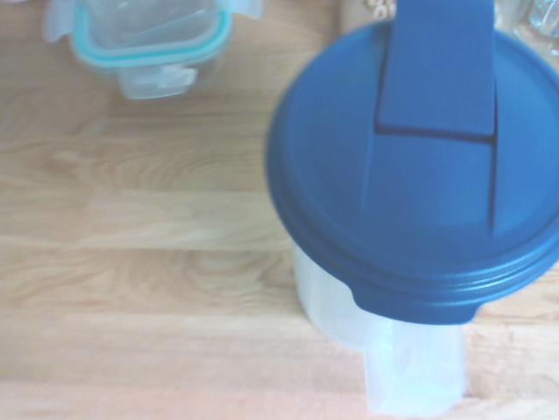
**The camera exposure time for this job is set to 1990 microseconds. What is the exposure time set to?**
1990 microseconds

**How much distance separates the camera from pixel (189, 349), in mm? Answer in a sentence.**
Pixel (189, 349) appears at a camera distance of 391 millimeters.

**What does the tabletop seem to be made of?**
Light-colored wood

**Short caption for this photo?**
Kitchen containers on a table

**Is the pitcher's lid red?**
No, the pitcher's lid is blue.

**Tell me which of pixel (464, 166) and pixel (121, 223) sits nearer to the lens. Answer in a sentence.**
Of pixel (121, 223) and pixel (464, 166), the one nearer the lens is pixel (464, 166).

